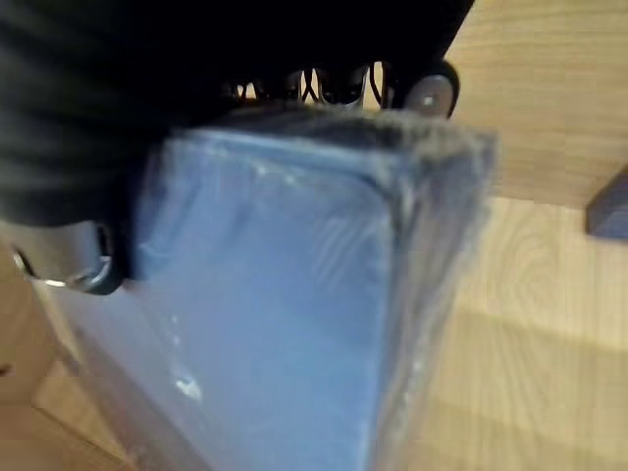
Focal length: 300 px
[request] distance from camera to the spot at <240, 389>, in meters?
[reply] 0.071 m
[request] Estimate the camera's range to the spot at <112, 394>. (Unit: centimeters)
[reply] 9.7 cm
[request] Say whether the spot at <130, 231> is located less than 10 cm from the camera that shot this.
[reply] yes
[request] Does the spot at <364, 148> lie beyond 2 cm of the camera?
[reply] yes
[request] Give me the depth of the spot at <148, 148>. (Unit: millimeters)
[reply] 54 mm
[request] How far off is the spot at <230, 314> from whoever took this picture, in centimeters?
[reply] 6.7 cm
